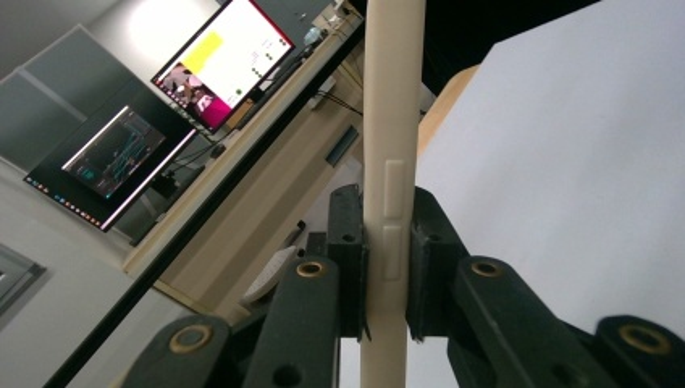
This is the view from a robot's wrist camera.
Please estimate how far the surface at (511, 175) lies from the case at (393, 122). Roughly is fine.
29 cm

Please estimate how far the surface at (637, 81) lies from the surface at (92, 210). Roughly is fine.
177 cm

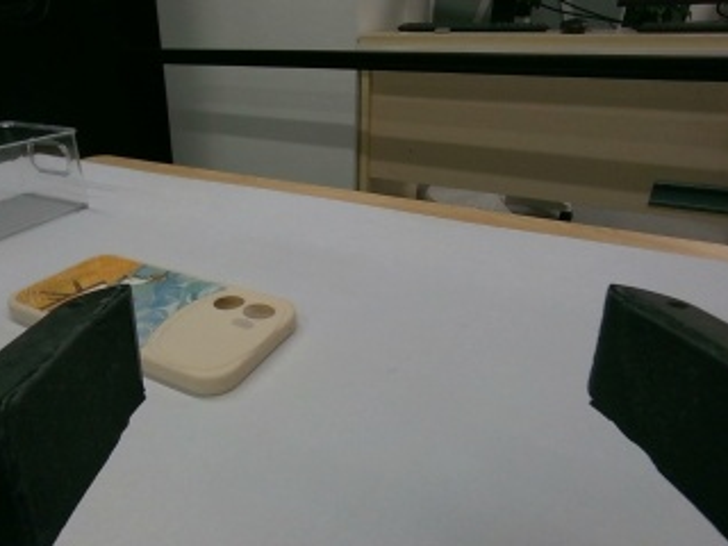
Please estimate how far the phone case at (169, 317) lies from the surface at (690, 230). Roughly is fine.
143 cm

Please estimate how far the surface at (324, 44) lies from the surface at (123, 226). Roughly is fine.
120 cm

